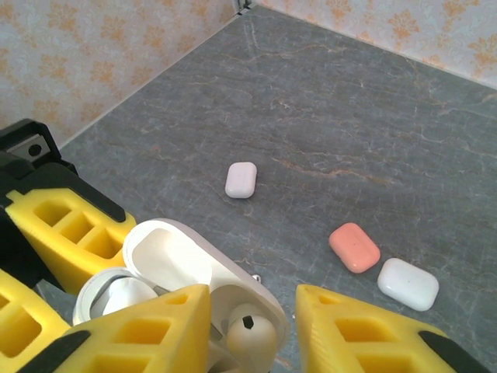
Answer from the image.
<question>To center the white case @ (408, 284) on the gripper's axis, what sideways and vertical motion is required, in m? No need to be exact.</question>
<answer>right by 0.17 meters and down by 0.17 meters</answer>
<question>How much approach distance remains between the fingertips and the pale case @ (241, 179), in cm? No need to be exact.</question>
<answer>approximately 34 centimeters</answer>
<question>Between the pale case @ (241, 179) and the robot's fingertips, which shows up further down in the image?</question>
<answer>the robot's fingertips</answer>
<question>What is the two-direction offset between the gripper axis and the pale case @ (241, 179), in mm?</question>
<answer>left by 15 millimeters and down by 119 millimeters</answer>
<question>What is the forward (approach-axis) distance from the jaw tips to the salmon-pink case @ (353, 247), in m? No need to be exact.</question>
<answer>approximately 0.23 meters</answer>
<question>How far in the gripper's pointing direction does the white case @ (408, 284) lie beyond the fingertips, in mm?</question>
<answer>approximately 184 millimeters</answer>
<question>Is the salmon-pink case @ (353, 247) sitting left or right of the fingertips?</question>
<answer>right</answer>
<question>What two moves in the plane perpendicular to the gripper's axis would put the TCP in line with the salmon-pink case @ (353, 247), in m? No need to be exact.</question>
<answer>right by 0.12 meters and down by 0.16 meters</answer>
